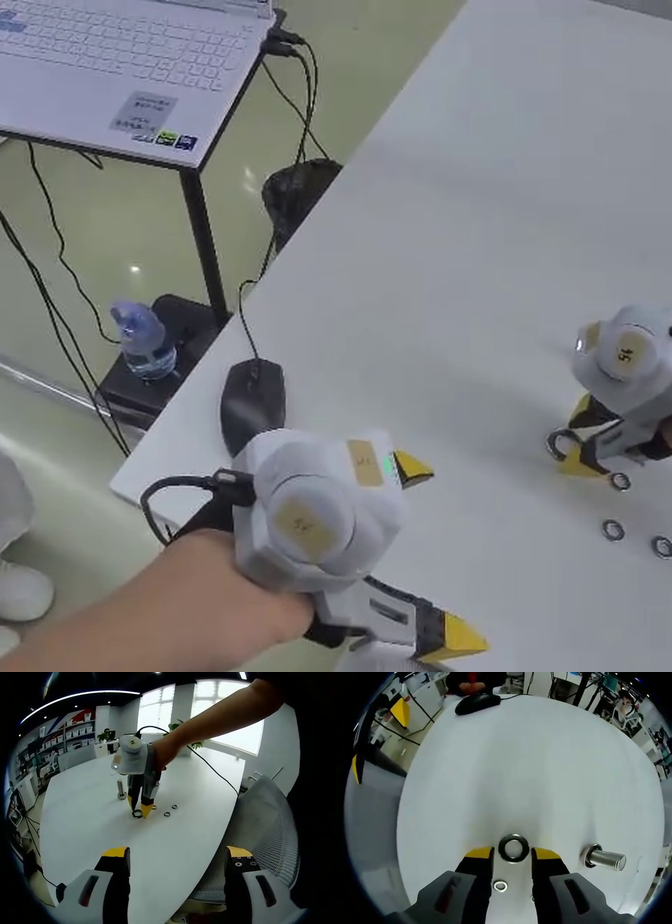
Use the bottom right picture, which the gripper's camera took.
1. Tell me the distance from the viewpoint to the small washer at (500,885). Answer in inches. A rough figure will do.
4 inches
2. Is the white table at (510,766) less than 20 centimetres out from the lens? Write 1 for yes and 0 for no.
1
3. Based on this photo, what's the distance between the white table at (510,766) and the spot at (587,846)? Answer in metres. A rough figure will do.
0.16 metres
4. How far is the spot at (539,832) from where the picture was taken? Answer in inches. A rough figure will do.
5 inches
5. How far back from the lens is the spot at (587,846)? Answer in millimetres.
116 millimetres
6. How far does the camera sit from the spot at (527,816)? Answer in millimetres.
131 millimetres
